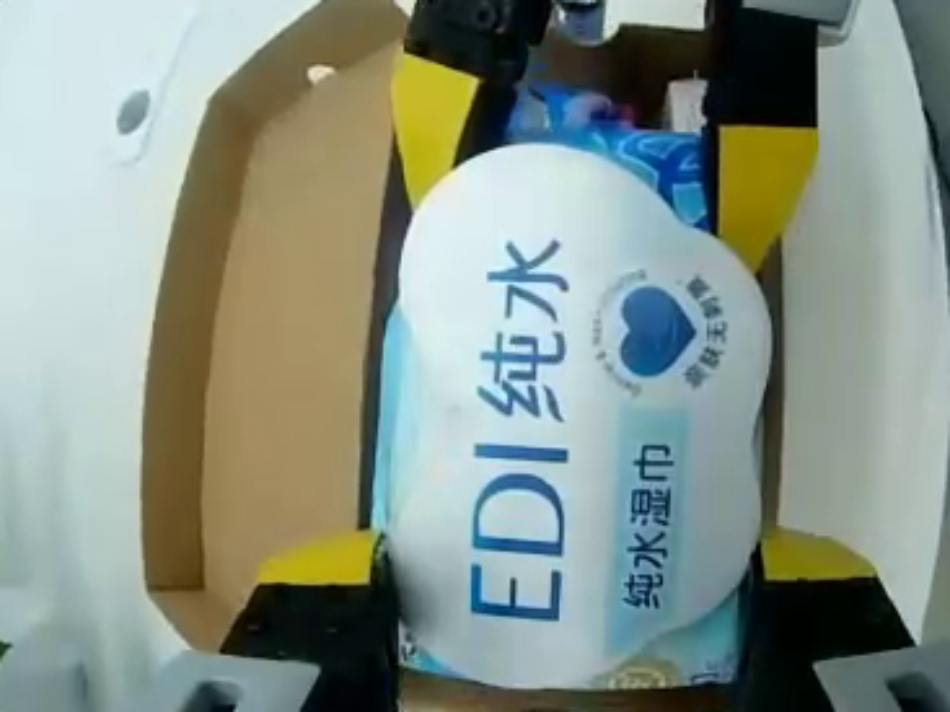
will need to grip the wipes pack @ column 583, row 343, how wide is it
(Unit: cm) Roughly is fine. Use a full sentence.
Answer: For the wipes pack @ column 583, row 343, the width is 7 cm.
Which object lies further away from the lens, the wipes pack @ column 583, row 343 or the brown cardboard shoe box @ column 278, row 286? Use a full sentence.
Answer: Of the pair the wipes pack @ column 583, row 343 and the brown cardboard shoe box @ column 278, row 286, the one farther out is the brown cardboard shoe box.
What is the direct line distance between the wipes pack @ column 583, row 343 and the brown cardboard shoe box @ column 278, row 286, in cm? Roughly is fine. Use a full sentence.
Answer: The wipes pack @ column 583, row 343 and the brown cardboard shoe box @ column 278, row 286 sit about 20 cm from each other.
